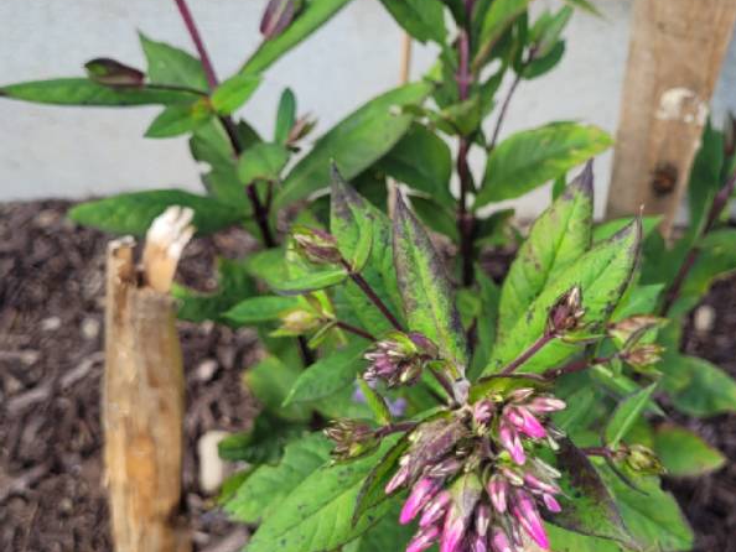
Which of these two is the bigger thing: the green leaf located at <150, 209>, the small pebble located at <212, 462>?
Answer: green leaf
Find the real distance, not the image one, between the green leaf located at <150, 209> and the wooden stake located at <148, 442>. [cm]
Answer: 13.1
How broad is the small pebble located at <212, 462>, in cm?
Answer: 2.2
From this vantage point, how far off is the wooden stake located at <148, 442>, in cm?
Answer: 82.3
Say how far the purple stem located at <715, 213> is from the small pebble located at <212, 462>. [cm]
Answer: 39.4
